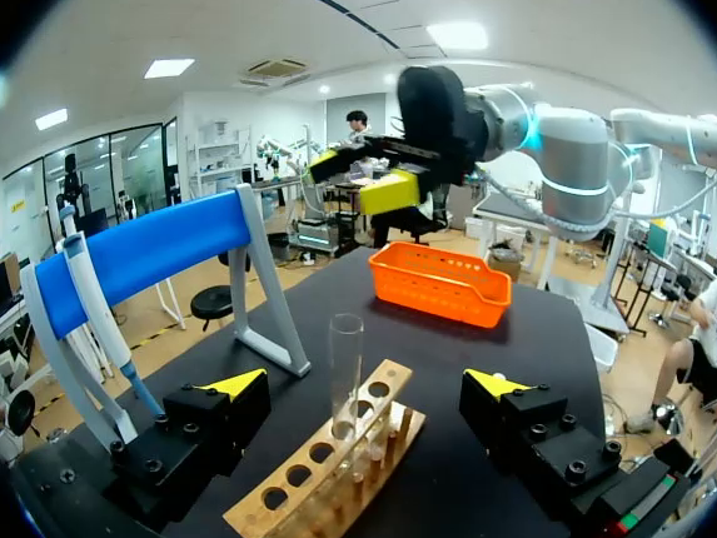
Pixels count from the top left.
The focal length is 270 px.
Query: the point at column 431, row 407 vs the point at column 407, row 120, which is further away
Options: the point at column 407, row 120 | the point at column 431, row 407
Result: the point at column 431, row 407
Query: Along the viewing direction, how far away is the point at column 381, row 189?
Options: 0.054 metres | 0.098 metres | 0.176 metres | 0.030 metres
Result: 0.176 metres
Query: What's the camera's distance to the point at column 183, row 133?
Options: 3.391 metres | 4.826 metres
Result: 3.391 metres
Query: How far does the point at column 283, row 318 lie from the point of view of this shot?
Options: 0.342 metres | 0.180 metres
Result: 0.342 metres
